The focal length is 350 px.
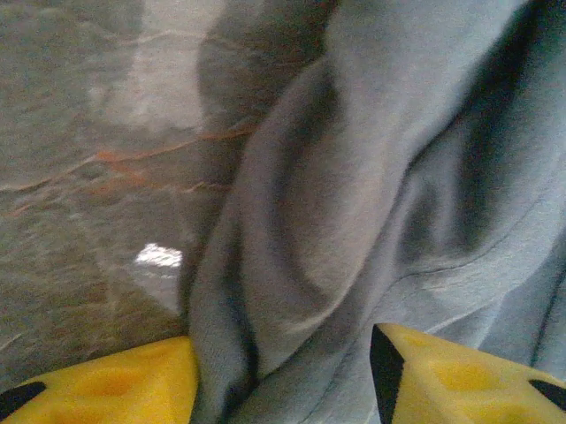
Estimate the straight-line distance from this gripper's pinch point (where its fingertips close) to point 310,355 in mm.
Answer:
9

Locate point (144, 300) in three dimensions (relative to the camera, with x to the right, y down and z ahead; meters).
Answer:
(-0.031, 0.020, 0.080)

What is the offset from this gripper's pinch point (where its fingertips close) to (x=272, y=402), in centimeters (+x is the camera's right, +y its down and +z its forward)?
(-0.3, 1.6, -0.2)

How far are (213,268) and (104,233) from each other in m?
0.025

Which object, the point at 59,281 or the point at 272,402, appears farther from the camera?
the point at 272,402

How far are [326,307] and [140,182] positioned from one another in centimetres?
5.2

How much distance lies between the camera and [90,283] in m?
0.072

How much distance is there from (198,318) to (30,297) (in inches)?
1.37

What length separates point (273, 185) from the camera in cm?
8.0

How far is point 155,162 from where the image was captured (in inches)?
2.68

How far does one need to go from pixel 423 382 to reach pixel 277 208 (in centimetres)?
4.5

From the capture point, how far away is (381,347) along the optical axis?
0.274ft

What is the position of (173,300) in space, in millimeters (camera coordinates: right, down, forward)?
(-26, 21, 85)

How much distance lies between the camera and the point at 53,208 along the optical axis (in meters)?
0.062

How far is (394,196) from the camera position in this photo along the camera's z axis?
0.094 metres

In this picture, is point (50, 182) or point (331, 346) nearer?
point (50, 182)

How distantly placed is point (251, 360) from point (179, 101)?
6.6cm

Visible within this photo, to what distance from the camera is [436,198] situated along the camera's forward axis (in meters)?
0.098

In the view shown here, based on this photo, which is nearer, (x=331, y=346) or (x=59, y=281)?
(x=59, y=281)

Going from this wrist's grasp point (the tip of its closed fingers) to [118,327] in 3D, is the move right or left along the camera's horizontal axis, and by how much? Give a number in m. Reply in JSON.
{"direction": "left", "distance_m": 0.038}

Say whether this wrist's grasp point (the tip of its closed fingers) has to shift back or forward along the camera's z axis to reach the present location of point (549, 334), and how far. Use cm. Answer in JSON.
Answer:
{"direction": "forward", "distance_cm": 5.7}

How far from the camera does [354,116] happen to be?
0.074 meters

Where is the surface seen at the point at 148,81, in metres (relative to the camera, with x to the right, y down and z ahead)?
(-0.023, -0.023, 0.061)

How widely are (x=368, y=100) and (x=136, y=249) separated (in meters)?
0.059

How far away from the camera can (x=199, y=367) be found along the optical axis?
8.9 cm
